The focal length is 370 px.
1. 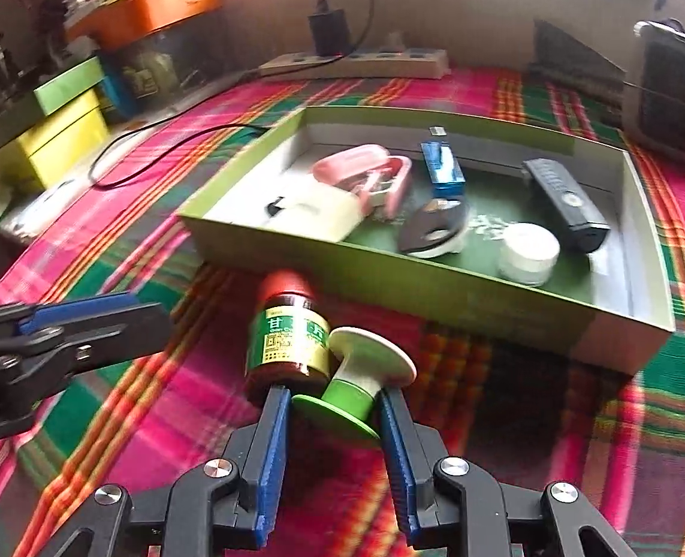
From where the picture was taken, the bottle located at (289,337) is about 12.9 cm away.
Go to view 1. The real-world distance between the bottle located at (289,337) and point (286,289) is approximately 2.4 cm.
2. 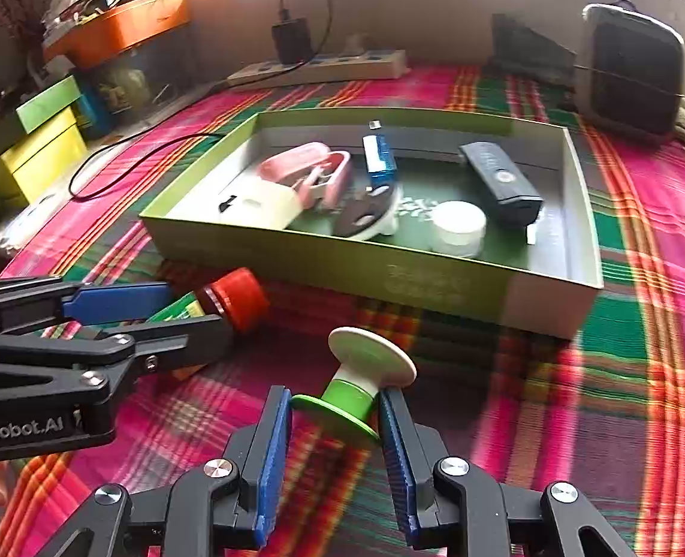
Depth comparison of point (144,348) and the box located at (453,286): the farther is the box located at (453,286).
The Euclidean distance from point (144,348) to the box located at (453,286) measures 11.8 cm.
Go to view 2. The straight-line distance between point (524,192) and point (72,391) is 20.6 cm.
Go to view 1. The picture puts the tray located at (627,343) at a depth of 11.2 cm.
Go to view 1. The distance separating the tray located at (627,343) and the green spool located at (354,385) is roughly 11.0 cm.
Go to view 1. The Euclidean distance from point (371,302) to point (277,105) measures 31.7 cm.
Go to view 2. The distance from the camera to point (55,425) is 6.5 cm.
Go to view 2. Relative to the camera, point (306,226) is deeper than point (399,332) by 5.9 cm.
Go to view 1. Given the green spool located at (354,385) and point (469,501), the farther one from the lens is the green spool located at (354,385).
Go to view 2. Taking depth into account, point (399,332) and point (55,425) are 13.3 cm apart.
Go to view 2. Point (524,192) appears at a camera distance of 17.5 cm.
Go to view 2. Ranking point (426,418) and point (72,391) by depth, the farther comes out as point (426,418).
